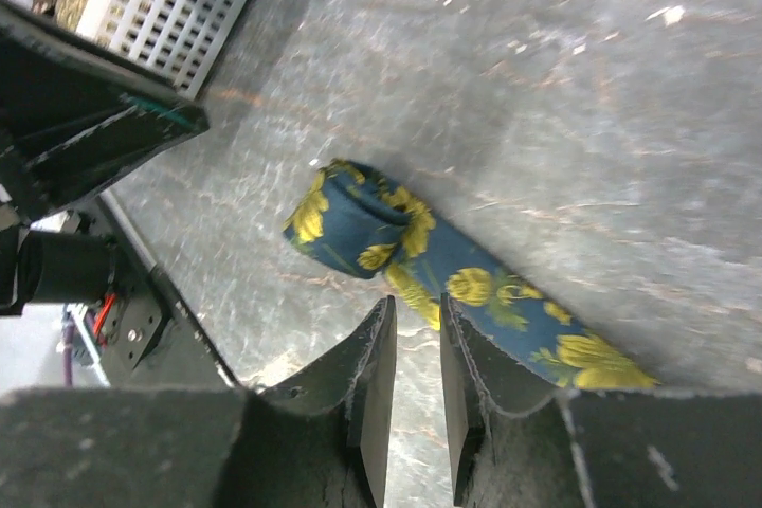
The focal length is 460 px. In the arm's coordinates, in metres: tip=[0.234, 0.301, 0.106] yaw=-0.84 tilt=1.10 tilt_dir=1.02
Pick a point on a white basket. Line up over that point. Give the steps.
White basket: at (167, 34)
Spot straight below the gripper: (503, 310)
Gap right in the image: about -0.229 m
Gap up in the image: about 0.196 m
Image right, in the arm's axes = (cos(yaw), sin(yaw)) = (cos(-0.84), sin(-0.84)) = (0.667, -0.745)
Image up, in the arm's axes = (-sin(yaw), cos(yaw)) = (0.745, 0.667)
Move = gap right * image right + gap up * image up = -0.229 * (0.667, -0.745) + 0.196 * (0.745, 0.667) = (-0.007, 0.301) m
Target = tip + move = (0.234, 0.301) + (-0.007, 0.301) = (0.227, 0.602) m
Length of the move = sqrt((-0.007)^2 + 0.301^2) = 0.301 m
Lined up before moving (within 0.02 m)? 0.301 >= 0.02, so no
